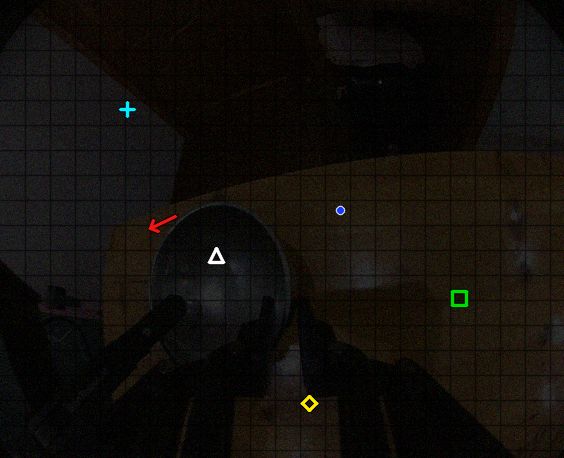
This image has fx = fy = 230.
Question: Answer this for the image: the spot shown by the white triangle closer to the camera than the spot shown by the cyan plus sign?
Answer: Yes.

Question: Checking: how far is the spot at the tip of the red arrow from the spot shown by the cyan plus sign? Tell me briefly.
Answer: Around 41.1 inches.

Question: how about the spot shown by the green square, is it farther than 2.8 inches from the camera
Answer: Yes.

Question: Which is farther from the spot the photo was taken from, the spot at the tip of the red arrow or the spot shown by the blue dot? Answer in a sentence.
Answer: I think the spot at the tip of the red arrow.

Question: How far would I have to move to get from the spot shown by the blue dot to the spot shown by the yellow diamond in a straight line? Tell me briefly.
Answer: 6.0 inches or so.

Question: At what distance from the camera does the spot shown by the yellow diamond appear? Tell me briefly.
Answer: Roughly 5.3 inches.

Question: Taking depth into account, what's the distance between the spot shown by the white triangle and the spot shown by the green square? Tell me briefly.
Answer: Around 7.1 inches.

